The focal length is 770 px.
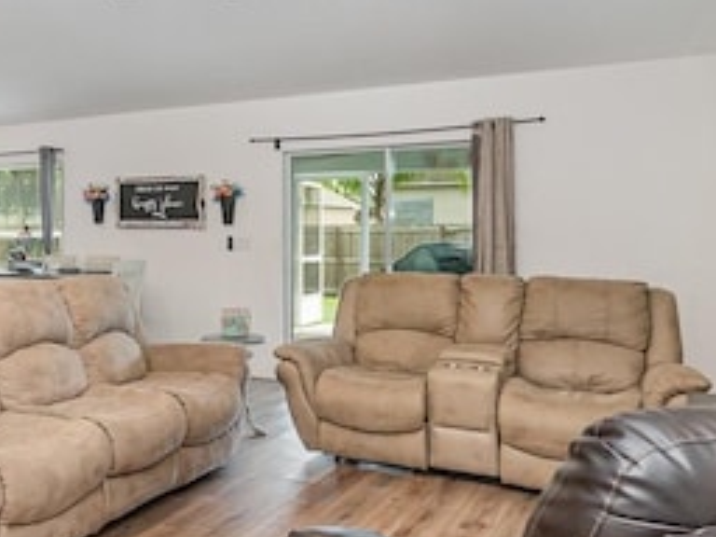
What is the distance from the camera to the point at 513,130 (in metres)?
6.17

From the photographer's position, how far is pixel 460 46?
18.4ft

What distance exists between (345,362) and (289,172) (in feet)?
8.70

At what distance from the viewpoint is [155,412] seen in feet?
11.0

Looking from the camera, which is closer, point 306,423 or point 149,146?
point 306,423

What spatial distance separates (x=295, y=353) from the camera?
174 inches

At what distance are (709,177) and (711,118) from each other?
398 mm

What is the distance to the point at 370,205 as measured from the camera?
6.81 metres

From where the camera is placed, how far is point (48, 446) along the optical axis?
2773mm

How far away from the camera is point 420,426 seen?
4220 mm

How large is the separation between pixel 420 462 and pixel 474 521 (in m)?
0.60

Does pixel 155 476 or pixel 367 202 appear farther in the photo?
pixel 367 202

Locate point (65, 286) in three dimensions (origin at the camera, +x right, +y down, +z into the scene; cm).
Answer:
(-158, 10, 395)

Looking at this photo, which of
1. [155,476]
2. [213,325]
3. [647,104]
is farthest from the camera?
[213,325]

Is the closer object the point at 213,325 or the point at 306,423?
the point at 306,423

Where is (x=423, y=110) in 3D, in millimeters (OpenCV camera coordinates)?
(474, -1296, 6450)

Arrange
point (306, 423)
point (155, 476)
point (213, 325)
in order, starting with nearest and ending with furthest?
1. point (155, 476)
2. point (306, 423)
3. point (213, 325)

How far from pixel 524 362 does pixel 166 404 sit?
207 centimetres

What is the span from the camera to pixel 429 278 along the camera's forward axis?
488 centimetres

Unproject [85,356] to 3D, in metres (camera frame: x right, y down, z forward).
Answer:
(-1.43, 0.46, 3.86)

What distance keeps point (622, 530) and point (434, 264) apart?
550 centimetres

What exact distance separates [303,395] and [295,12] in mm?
2544

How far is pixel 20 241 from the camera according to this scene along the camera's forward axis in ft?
26.5
